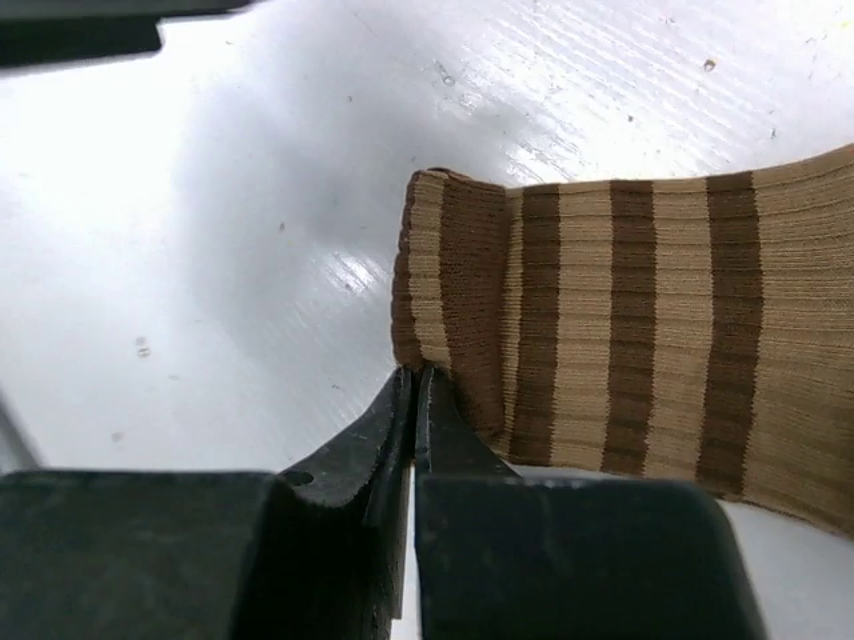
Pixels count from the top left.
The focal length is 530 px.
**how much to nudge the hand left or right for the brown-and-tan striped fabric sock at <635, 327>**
5.6 cm right

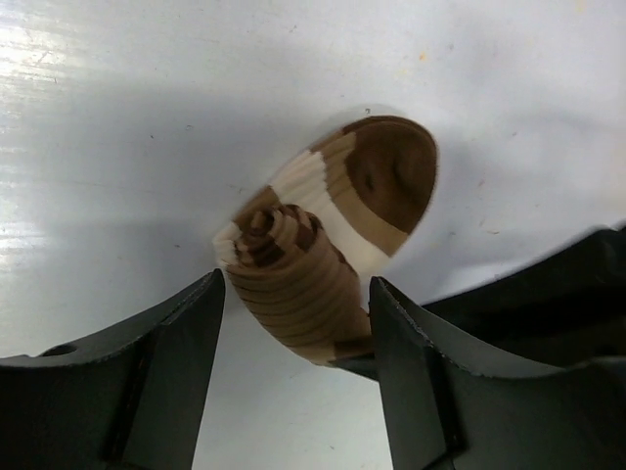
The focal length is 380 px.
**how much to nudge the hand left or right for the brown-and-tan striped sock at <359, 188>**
2.9 cm right

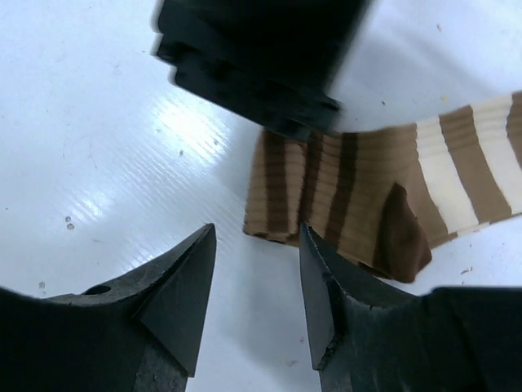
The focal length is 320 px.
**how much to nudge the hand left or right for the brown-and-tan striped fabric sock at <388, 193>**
7.7 cm right

